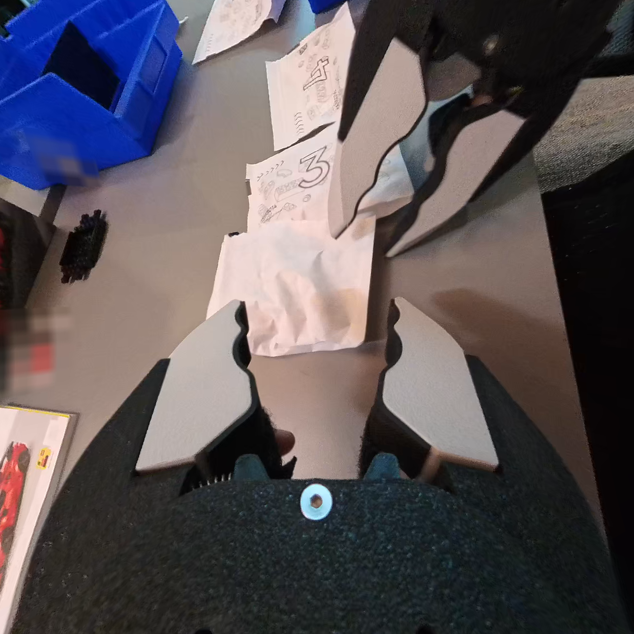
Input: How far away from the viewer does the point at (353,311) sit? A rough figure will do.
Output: 17cm
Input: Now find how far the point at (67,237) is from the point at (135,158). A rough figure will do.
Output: 14cm
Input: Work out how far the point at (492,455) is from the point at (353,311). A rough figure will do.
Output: 12cm
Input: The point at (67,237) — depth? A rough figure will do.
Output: 36cm
